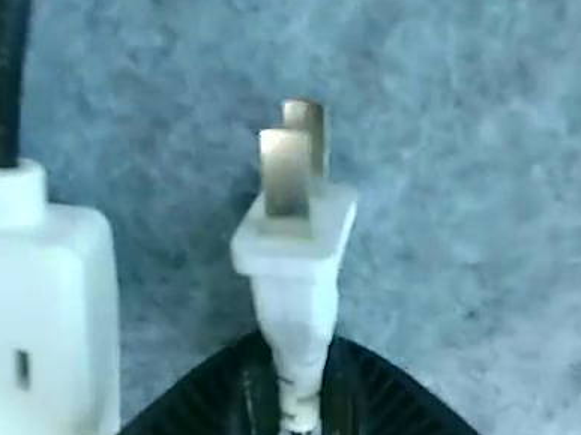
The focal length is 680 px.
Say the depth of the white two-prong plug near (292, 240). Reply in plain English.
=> That's 8.8 cm.
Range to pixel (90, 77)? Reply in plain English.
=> The camera is 10.0 cm from pixel (90, 77).
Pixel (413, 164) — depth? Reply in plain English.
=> Approximately 10.3 cm.
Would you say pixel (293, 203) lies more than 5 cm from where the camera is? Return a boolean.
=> true
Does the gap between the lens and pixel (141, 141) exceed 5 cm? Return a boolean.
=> true
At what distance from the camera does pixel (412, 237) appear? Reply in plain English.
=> Around 10.8 cm.
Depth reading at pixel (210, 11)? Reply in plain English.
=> About 9.6 cm from the camera.
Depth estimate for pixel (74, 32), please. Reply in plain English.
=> 9.8 cm from the camera.
